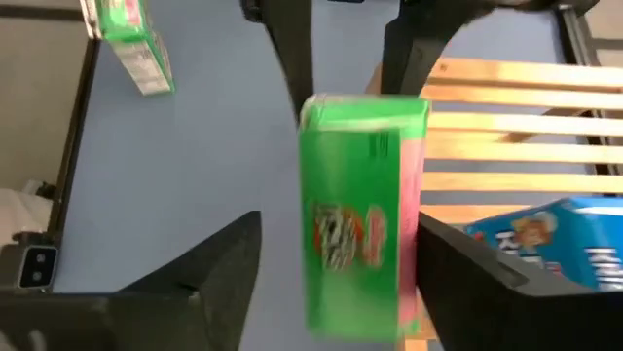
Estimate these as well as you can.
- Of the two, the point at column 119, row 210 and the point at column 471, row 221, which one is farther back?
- The point at column 119, row 210.
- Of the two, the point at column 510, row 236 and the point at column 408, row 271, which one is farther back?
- The point at column 510, row 236.
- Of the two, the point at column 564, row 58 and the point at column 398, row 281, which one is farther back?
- The point at column 564, row 58.
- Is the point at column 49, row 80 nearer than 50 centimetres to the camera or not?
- No.
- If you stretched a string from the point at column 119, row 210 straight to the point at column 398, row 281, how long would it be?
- 39.5 centimetres.
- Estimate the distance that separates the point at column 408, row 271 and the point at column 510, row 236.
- 10.2 centimetres.
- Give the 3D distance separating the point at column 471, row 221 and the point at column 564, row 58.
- 45.7 centimetres.
